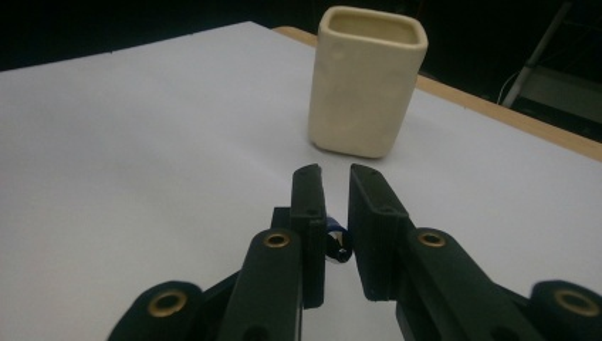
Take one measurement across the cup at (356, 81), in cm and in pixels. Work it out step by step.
True size: about 7.7 cm
Edge pixels: (314, 74), (412, 91)
Size in pixels = sqrt((412 - 314)^2 + (91 - 74)^2) = 99 px
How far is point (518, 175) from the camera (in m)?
0.29
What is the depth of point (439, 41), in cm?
176.3
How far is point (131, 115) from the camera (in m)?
0.30
